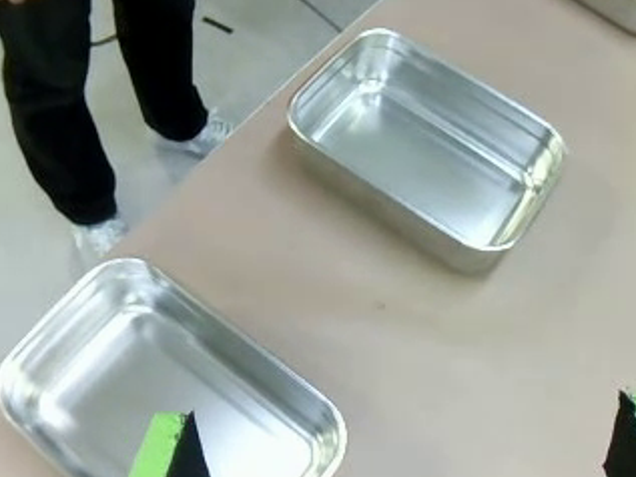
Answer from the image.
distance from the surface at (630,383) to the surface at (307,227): 25.7 cm.
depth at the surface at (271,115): 54.9 cm.
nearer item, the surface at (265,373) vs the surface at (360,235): The surface at (265,373).
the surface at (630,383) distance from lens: 47.6 cm.
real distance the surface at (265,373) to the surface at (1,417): 17.8 cm.
